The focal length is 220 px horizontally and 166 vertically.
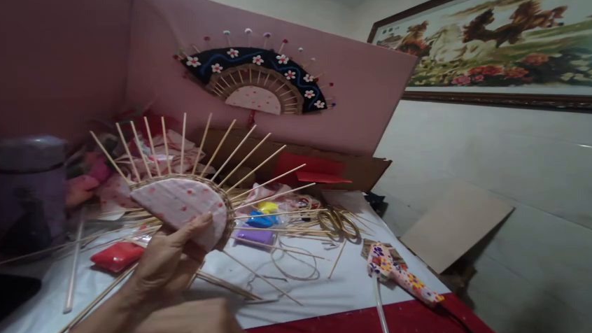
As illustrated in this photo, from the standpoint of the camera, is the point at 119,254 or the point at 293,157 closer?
the point at 119,254

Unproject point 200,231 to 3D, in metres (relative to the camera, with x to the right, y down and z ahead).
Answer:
(-0.123, 0.106, 0.292)

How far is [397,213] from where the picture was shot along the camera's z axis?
179.2cm

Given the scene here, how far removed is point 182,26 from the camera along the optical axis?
1.420 feet

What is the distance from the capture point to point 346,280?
0.42 metres

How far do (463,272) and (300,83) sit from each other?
160.1cm

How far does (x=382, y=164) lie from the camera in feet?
2.57

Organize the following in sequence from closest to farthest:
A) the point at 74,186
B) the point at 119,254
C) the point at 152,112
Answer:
the point at 119,254
the point at 74,186
the point at 152,112

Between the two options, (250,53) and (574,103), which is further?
(574,103)

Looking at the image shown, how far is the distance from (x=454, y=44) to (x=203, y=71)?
1732 millimetres

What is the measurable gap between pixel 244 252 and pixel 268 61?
559 mm

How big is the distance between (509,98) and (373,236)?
134.2cm

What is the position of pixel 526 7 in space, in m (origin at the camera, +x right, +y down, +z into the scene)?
(1.194, -1.098, 1.054)

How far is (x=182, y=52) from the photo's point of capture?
445mm

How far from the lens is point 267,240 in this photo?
1.454 feet

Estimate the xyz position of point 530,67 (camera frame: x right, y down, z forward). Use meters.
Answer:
(1.178, -0.669, 1.099)

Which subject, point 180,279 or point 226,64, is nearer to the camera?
point 180,279

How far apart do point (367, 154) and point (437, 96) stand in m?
1.20

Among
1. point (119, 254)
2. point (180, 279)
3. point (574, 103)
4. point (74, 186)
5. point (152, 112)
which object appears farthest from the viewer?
point (574, 103)

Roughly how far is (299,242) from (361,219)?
0.749ft

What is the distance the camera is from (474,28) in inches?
49.47

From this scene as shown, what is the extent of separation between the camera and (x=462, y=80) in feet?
4.54

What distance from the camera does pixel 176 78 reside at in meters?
0.49
